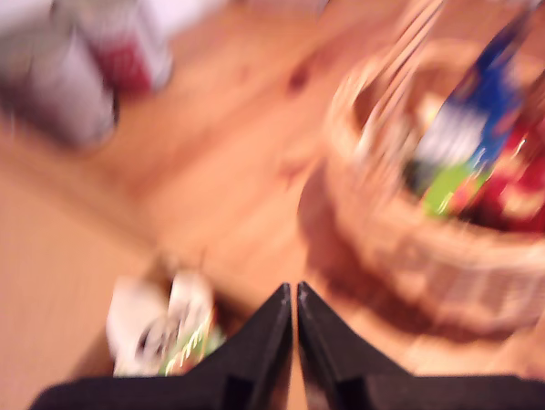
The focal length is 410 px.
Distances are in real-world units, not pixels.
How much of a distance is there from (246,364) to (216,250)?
0.288 m

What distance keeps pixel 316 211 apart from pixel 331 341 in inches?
11.46

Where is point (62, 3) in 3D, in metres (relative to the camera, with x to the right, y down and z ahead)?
(-0.202, -0.194, 0.402)

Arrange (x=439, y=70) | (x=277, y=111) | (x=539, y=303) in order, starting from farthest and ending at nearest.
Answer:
(x=277, y=111)
(x=439, y=70)
(x=539, y=303)

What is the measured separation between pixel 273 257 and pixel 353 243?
7.0 centimetres

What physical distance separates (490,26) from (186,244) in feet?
1.438

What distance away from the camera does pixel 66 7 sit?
0.398m

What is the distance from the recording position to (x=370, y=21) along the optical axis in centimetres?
51.8

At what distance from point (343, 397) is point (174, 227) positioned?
33.0cm

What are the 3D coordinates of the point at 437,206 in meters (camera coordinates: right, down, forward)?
(0.111, 0.001, 0.275)

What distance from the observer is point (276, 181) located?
40.3cm

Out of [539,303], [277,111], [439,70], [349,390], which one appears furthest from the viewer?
[277,111]

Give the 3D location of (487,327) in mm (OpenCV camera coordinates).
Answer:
(166, 94, 317)

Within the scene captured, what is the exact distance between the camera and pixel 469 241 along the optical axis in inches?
10.56

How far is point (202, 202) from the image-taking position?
397mm

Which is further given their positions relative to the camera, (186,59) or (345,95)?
(186,59)

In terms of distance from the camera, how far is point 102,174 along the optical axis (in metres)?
0.424

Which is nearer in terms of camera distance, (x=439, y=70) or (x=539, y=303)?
(x=539, y=303)

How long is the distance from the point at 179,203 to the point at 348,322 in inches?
7.52

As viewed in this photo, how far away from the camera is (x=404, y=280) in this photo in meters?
0.324

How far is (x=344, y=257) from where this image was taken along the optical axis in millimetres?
354

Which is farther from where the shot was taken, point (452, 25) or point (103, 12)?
point (452, 25)

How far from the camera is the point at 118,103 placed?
0.474 m
